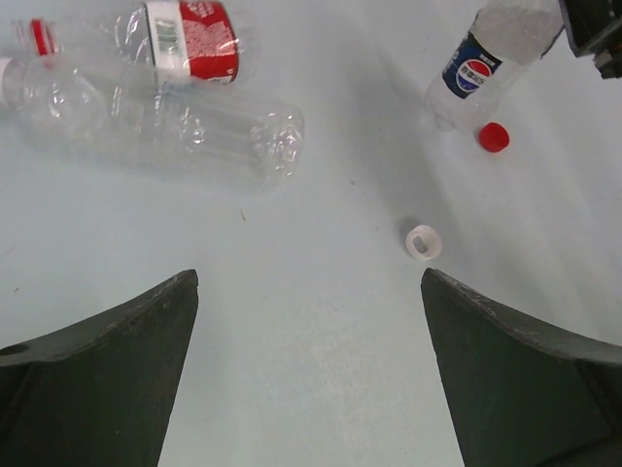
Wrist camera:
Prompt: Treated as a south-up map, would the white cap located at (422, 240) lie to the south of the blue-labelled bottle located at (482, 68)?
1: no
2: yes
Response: 1

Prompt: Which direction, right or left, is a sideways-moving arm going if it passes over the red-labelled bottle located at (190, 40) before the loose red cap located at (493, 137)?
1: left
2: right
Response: 2

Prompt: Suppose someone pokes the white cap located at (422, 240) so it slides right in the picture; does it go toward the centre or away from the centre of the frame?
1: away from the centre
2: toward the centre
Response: 1

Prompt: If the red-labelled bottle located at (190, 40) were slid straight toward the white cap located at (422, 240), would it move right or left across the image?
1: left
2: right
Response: 2

